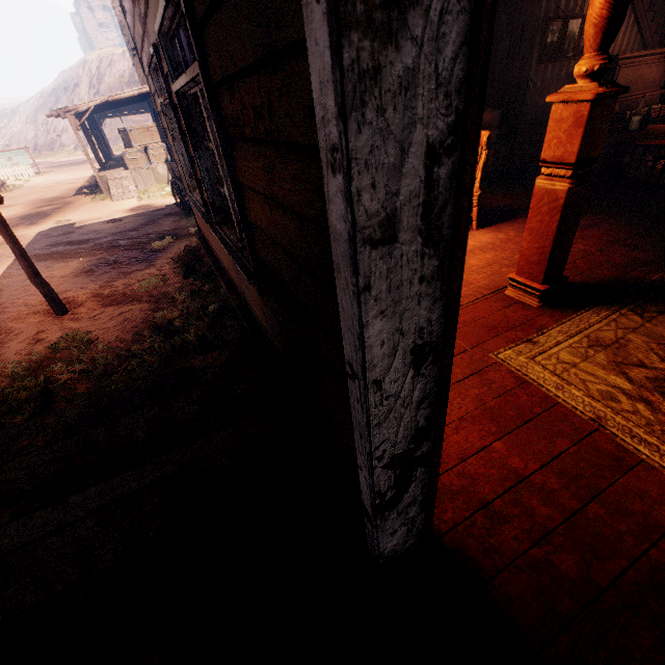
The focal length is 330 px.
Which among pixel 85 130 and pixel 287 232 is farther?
pixel 85 130

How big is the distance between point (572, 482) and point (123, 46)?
105 m

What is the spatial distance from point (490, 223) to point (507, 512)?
443 cm

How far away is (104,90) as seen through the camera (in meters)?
53.3

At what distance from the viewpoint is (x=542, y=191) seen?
2.73m

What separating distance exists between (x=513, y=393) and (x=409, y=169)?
216 centimetres

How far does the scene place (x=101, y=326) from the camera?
580cm

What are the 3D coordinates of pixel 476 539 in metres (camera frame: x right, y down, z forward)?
(0.70, 1.01, 1.62)

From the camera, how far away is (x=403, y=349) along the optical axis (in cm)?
88

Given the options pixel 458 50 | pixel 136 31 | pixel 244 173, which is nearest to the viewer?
pixel 458 50

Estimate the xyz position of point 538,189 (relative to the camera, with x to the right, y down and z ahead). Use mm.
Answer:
(1711, -1185, 2758)

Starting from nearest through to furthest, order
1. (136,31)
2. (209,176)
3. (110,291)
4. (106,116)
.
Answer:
(209,176)
(136,31)
(110,291)
(106,116)

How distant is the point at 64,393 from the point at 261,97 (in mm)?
4963

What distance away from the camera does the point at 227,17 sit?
3.81ft

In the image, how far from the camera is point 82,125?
1719cm

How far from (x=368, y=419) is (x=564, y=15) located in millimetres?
8854

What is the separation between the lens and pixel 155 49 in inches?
115

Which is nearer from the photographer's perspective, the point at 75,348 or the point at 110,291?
the point at 75,348

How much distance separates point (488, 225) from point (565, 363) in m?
3.13

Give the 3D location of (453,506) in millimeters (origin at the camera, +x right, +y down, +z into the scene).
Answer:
(639, 918, 1754)

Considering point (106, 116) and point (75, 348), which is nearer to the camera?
point (75, 348)

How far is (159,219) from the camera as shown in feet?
38.3

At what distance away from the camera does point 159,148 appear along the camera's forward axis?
1711cm
